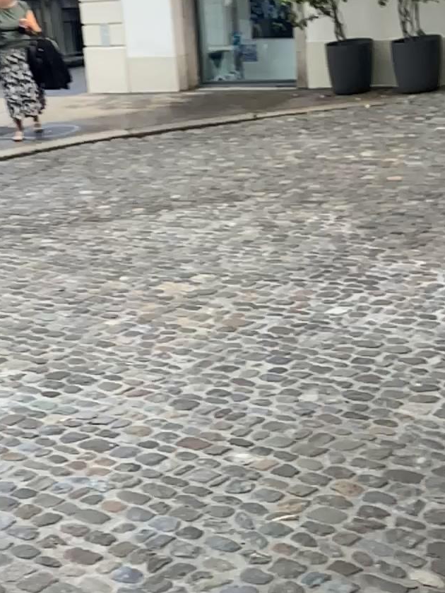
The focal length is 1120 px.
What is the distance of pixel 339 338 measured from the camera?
15.7 feet

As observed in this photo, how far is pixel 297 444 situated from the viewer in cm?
375

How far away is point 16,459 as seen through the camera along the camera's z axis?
387cm

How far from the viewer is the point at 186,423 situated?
13.2ft

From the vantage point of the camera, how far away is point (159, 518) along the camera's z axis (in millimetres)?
3322
